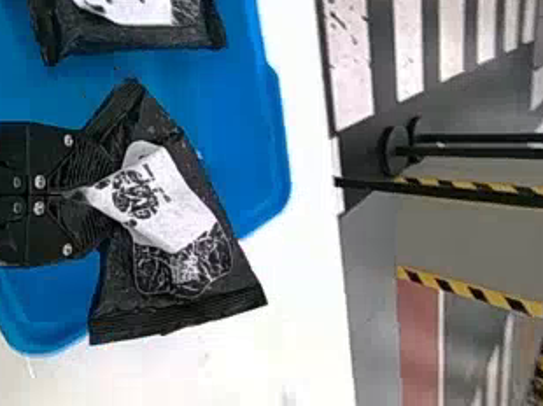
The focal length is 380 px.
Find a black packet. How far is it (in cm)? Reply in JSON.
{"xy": [74, 32], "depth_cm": 23.2}
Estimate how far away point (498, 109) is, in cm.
408.4
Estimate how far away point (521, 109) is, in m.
4.85
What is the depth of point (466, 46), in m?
3.15
